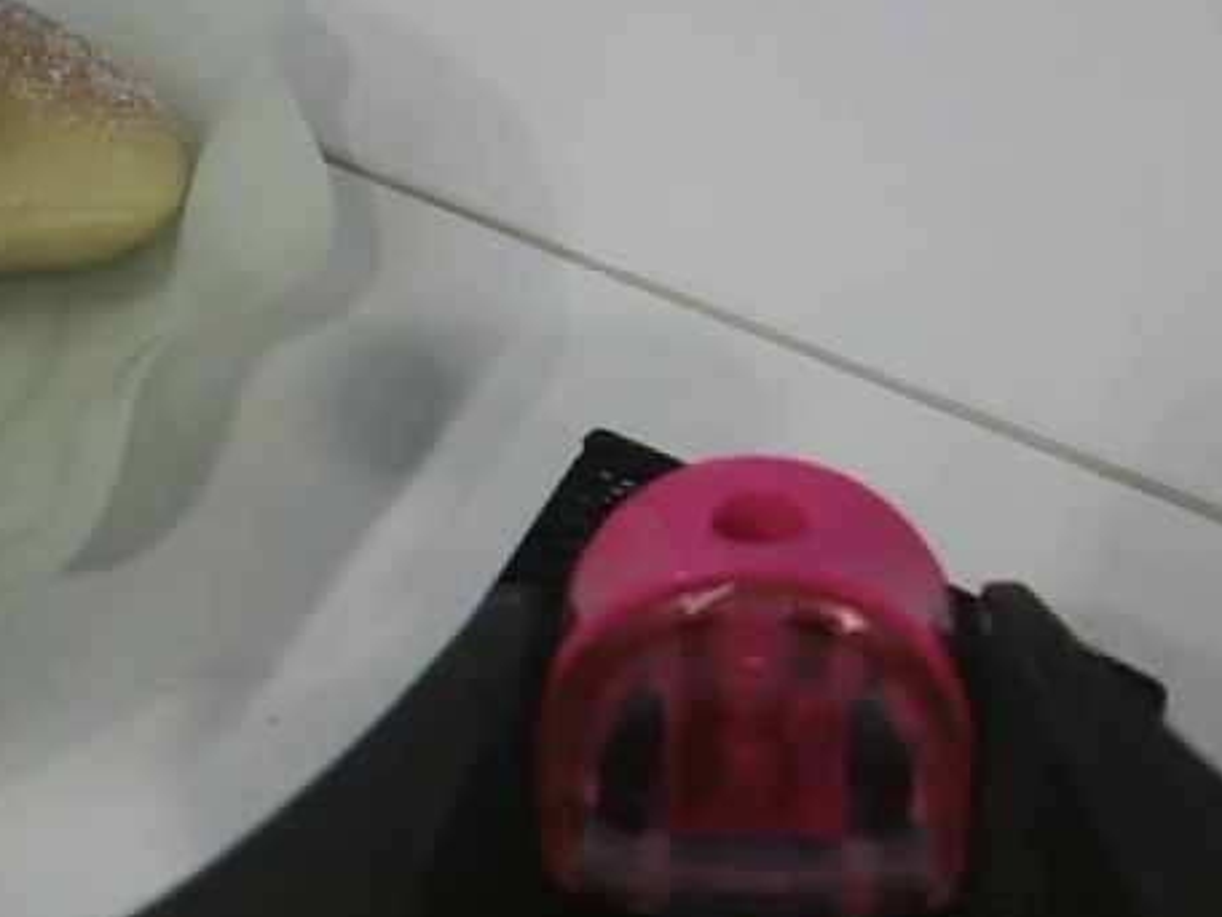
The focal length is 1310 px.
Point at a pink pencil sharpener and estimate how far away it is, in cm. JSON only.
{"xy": [757, 695], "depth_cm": 9.8}
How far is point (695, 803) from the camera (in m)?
0.10
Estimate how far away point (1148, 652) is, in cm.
26.4
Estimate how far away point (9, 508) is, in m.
0.26
